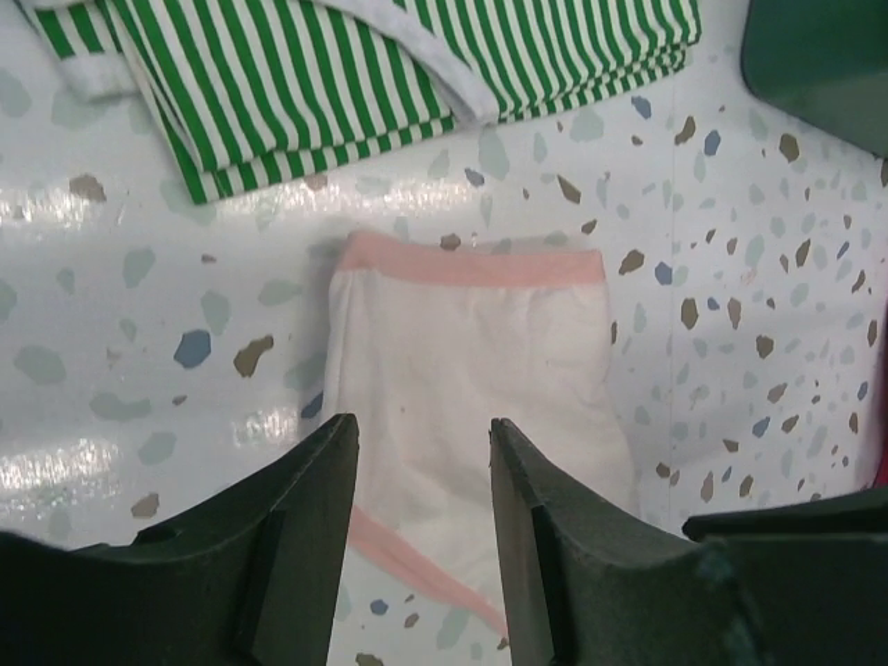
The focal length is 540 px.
Query: Which vertical rule-of-thirds line is the green-and-white striped cloth seen at <267, 90> nearer to: right or left?
Result: left
Query: If the gripper is at the image centre, which way, right or left, must it move in the image to reach the green-and-white striped cloth seen at <267, 90>?
Result: left
